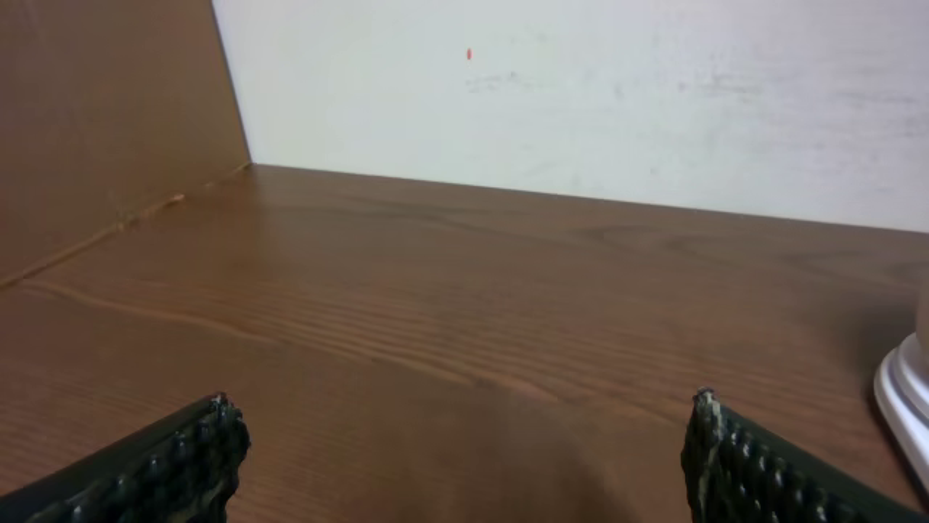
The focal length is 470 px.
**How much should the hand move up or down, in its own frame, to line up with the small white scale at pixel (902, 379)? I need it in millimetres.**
120 mm down

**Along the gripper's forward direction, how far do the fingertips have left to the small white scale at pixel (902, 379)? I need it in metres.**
approximately 0.157 m

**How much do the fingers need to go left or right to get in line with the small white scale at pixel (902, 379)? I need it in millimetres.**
267 mm to the right

